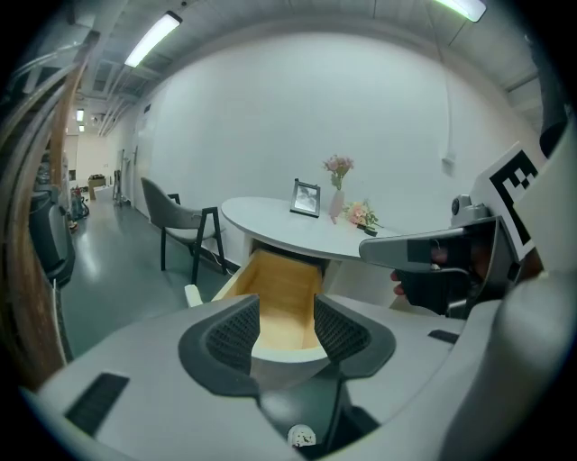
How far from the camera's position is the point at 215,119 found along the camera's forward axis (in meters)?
0.92

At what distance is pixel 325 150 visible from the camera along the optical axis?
0.76 m

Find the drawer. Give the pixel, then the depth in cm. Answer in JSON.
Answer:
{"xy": [284, 283], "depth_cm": 46.9}

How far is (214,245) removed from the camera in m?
1.25

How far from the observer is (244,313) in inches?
3.41

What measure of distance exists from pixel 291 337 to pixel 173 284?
1145 mm

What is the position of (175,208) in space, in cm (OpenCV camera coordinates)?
(-59.3, -10.1, 60.0)

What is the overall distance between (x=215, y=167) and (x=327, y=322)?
1.27m

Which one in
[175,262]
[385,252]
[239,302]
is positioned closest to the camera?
[239,302]

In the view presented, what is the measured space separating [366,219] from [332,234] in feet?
1.09

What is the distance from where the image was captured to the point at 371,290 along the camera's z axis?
0.83 metres

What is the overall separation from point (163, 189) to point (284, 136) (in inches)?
65.29

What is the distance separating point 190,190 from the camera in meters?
1.18

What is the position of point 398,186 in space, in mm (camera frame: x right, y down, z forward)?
(669, -247, 675)

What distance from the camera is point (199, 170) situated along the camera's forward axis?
3.567 feet

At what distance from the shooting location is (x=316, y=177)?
816 millimetres

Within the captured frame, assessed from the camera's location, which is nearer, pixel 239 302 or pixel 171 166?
pixel 239 302

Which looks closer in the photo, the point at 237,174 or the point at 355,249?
the point at 355,249
